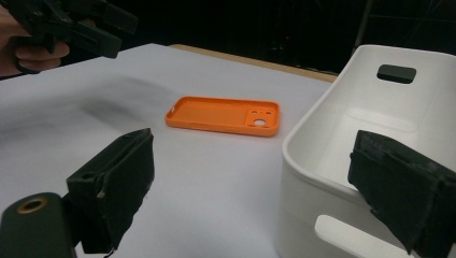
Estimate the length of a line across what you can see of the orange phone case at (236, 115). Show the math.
Actual size ≈ 15.5 cm
Edges: (169, 110), (279, 119)
Apparent size = √((279 − 169)² + (119 − 110)²) = 110 px
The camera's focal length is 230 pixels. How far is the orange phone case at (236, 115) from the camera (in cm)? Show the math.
Depth = focal length × actual size / apparent size = 230 × 15.5 / 110 = 32.4 cm
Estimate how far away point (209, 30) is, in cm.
158.2
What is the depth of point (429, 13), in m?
1.39
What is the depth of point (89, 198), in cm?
6.0
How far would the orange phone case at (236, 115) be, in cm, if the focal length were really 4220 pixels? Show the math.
Depth = focal length × actual size / apparent size = 4220 × 15.5 / 110 = 594.6 cm
